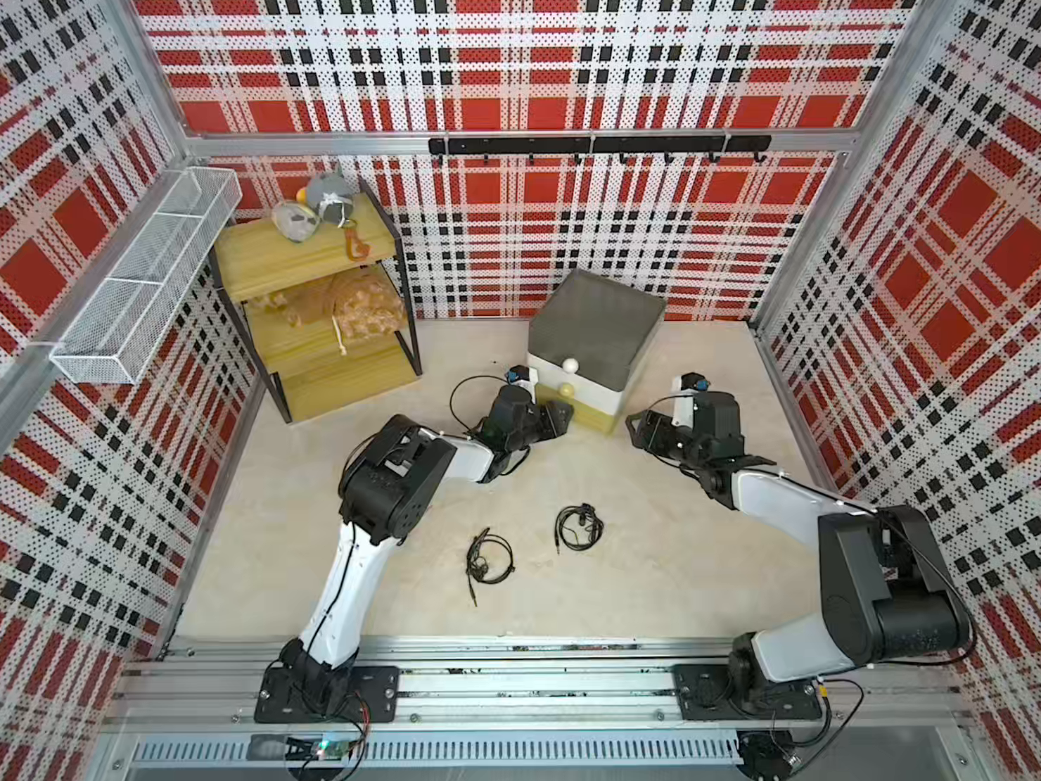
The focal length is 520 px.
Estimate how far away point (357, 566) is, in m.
0.607
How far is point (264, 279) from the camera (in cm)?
82.4
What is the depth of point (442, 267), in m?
1.174
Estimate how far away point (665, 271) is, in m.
1.191
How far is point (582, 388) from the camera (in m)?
0.952
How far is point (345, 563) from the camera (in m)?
0.612
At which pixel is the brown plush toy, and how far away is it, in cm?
(362, 304), 89.9 cm
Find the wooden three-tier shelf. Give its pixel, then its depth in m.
(323, 326), 0.968 m
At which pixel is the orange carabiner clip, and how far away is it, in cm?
(363, 252), 87.0 cm
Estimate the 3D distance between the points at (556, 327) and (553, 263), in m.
0.297
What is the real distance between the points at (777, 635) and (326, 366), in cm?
94.5
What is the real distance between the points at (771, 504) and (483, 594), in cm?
47.4
